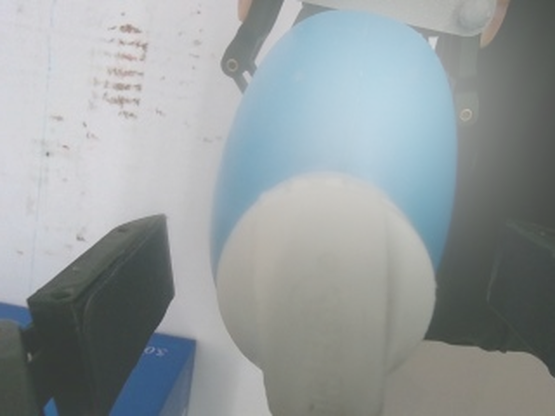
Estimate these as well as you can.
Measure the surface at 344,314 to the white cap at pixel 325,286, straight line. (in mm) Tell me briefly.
About 6 mm, straight-line.
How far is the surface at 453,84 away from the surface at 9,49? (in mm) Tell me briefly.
It comes to 341 mm.
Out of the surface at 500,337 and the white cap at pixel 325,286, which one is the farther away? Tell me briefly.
It's the surface at 500,337.
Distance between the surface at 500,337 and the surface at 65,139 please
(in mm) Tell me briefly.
Somewhere around 480 mm.
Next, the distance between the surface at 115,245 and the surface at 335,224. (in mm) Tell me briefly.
Around 48 mm.
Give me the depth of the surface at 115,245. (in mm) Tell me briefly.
The camera is 81 mm from the surface at 115,245.
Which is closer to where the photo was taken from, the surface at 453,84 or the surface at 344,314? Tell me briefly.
Going with the surface at 344,314.
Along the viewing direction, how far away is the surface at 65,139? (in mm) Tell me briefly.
I'd say 321 mm.
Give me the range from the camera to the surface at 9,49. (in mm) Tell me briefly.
Looks like 310 mm.
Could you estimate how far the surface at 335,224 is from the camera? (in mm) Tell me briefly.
That's 66 mm.
